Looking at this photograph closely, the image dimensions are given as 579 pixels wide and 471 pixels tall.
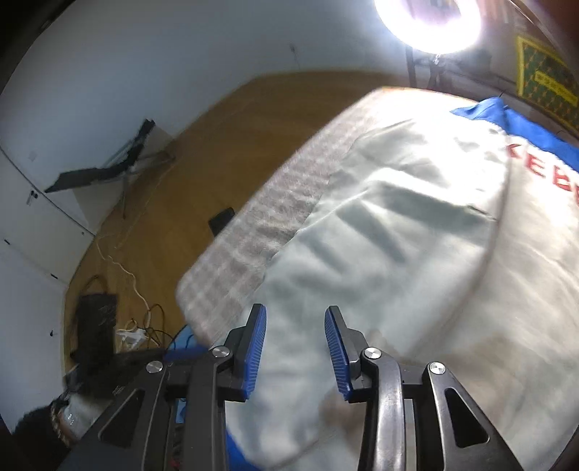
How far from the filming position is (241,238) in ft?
1.00

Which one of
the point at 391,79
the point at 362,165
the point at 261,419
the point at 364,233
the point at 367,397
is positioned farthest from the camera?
the point at 391,79

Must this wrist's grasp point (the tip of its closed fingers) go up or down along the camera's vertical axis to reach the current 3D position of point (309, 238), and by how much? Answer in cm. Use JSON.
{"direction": "up", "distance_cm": 4.8}

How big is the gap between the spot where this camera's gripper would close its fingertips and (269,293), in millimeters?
88

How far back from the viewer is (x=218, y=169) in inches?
41.85

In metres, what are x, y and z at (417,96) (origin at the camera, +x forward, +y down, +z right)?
(0.306, -0.302, 0.252)

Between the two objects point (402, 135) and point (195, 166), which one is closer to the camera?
point (402, 135)

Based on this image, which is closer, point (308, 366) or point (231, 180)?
point (308, 366)

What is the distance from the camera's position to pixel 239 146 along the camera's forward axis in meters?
1.10

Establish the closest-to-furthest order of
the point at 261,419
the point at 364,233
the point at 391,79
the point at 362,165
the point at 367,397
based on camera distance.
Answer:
the point at 367,397 < the point at 261,419 < the point at 364,233 < the point at 362,165 < the point at 391,79

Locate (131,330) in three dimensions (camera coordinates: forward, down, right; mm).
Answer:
(762, 363, -717)

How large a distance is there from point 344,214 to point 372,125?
0.654 feet

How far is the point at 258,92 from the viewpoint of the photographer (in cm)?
153.2

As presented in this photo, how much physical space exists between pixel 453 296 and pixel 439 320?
0.02 metres

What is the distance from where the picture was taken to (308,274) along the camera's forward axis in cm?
20.0

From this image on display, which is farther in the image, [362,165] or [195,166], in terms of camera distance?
[195,166]

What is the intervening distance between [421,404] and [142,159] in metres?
2.24

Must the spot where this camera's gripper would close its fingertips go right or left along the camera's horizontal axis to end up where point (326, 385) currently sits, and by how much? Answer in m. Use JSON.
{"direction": "right", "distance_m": 0.027}

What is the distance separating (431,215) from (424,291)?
0.08m

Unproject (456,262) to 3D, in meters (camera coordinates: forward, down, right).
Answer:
(0.149, 0.010, 0.141)

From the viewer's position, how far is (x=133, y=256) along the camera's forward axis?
102.8 centimetres

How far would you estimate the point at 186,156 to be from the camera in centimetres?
136.9

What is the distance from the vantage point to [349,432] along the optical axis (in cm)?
12.0

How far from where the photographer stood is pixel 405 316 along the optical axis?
0.15 metres

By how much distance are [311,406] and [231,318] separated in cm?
14.2

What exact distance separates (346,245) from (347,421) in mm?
153

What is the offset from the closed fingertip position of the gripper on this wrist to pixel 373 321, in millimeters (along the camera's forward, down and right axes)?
(28, 19, 64)
